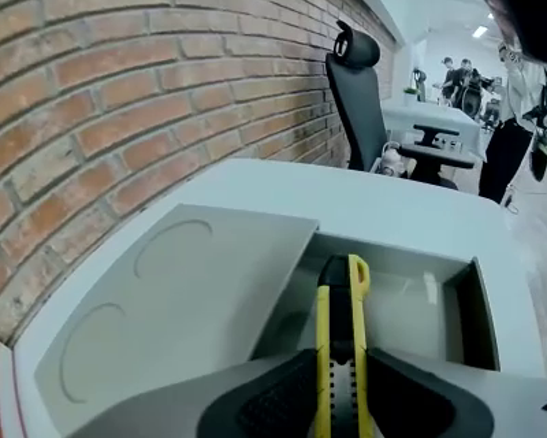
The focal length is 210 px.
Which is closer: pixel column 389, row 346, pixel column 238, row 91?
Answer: pixel column 389, row 346
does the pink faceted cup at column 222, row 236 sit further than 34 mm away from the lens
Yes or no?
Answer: not found
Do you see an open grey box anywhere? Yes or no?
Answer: yes
